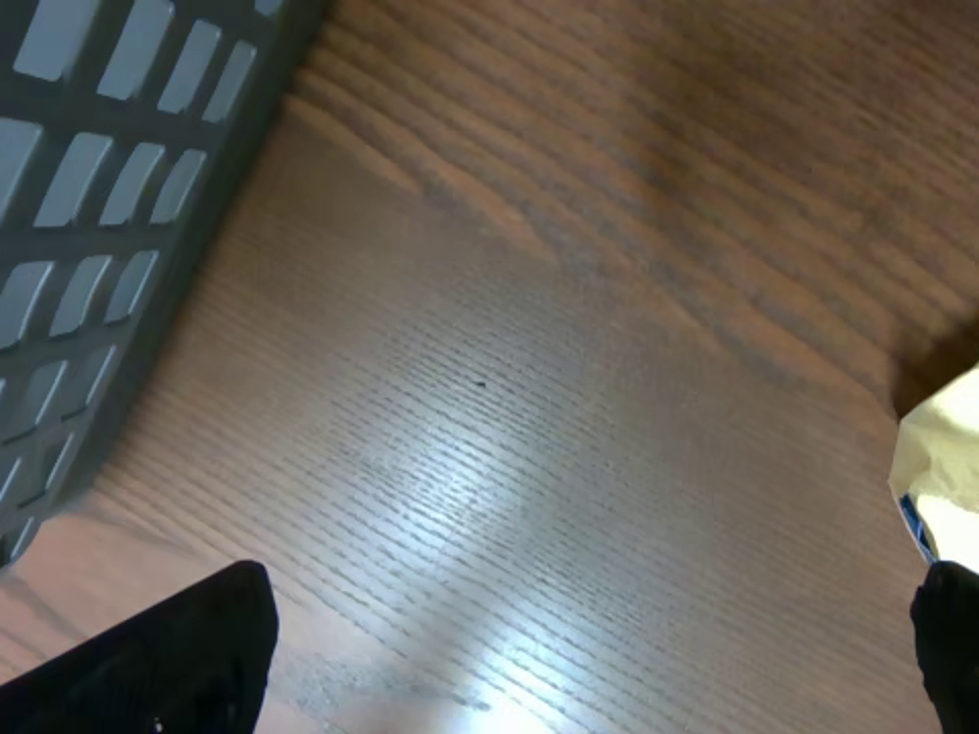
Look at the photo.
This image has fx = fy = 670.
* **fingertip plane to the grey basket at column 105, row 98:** 93 millimeters
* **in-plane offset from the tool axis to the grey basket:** 112 millimeters left, 62 millimeters up
